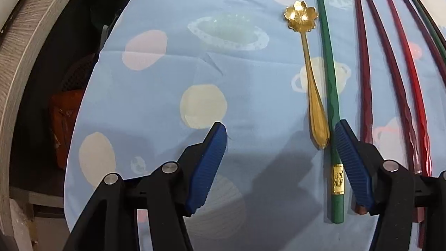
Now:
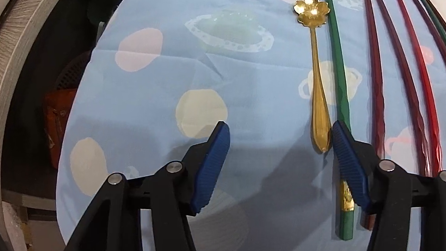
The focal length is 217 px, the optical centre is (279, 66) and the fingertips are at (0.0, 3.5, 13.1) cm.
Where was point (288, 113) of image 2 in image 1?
[284, 106]
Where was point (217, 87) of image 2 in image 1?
[218, 82]
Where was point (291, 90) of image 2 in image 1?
[285, 84]
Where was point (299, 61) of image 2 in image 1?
[292, 58]
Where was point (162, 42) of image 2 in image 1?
[167, 43]
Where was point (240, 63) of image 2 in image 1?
[238, 61]
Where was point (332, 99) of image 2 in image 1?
[322, 93]
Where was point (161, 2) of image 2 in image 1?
[165, 6]
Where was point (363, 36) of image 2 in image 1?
[353, 33]
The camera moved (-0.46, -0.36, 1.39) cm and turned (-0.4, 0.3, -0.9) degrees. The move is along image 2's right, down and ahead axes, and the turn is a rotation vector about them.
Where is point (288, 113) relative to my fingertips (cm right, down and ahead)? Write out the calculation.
Match in image 1: (284, 106)
Lens distortion: small
With the camera's turn undone = (284, 106) rotated by (0.4, -0.3, 0.9) degrees = (282, 104)
Parallax in y = 104 - 113 = -9 px, too small to triangulate
Estimated depth: about 13.2 cm
Right of the camera = (x - centre x) * depth / focal length = (288 - 279) * 13.2 / 217 = 0.5 cm
Down from the camera = (y - centre y) * depth / focal length = (113 - 66) * 13.2 / 217 = 2.9 cm
From the fingertips = (right, down, depth) - fingertips = (0.5, 2.9, 13.2) - (0.0, 3.5, 13.1) = (0.5, -0.6, 0.1) cm
Between the fingers? yes
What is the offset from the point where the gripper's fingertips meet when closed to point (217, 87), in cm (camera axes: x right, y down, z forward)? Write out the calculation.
Match in image 1: (218, 82)
Lens distortion: small
With the camera's turn undone = (218, 82) rotated by (0.4, -0.3, 0.9) degrees = (217, 80)
Parallax in y = 80 - 87 = -7 px, too small to triangulate
Estimated depth: about 13.9 cm
Right of the camera = (x - centre x) * depth / focal length = (217 - 279) * 13.9 / 217 = -4.0 cm
Down from the camera = (y - centre y) * depth / focal length = (87 - 66) * 13.9 / 217 = 1.3 cm
From the fingertips = (right, down, depth) - fingertips = (-4.0, 1.3, 13.9) - (0.0, 3.5, 13.1) = (-4.0, -2.2, 0.8) cm
Between the fingers? maybe
